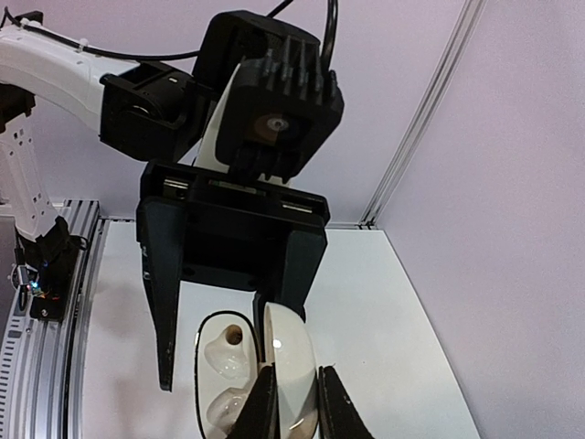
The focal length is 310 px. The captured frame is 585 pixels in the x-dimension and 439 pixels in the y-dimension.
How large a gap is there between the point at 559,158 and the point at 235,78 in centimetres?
53.4

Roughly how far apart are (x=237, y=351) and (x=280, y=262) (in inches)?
1.94

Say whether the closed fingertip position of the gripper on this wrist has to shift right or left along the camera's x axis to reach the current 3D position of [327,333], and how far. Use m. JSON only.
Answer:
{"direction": "right", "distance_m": 0.063}

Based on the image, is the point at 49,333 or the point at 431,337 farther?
the point at 431,337

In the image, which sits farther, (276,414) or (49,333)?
(49,333)

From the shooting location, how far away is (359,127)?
681mm

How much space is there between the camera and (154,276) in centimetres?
11.5

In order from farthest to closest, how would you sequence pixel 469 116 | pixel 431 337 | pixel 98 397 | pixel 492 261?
1. pixel 431 337
2. pixel 469 116
3. pixel 492 261
4. pixel 98 397

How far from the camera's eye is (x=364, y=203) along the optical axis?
0.864 m

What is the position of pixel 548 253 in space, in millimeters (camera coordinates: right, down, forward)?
(418, 58, 390)

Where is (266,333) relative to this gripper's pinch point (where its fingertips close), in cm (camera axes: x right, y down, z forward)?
(-1.0, -1.4, 0.6)

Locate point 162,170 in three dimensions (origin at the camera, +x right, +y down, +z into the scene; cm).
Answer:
(-6.5, -2.4, 14.4)

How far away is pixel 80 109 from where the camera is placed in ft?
0.667

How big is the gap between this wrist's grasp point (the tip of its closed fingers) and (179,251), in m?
0.069

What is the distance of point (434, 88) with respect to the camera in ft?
2.046

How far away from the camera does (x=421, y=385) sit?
51.9 centimetres

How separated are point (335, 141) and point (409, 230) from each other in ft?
0.940

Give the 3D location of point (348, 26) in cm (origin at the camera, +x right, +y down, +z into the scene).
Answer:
(10.4, -36.3, 50.6)

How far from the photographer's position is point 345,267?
0.707 metres

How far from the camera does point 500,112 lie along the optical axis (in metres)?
0.479

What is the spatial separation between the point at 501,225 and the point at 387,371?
1.145 feet

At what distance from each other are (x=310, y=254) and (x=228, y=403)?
0.250 feet

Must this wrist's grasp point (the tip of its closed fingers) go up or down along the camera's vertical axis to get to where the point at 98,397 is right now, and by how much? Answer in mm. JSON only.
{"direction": "down", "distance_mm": 222}

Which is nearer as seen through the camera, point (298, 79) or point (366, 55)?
point (298, 79)

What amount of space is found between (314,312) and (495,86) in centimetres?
57.7

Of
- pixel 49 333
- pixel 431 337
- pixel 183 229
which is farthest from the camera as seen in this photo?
pixel 431 337

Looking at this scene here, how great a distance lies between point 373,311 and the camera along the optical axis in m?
0.632
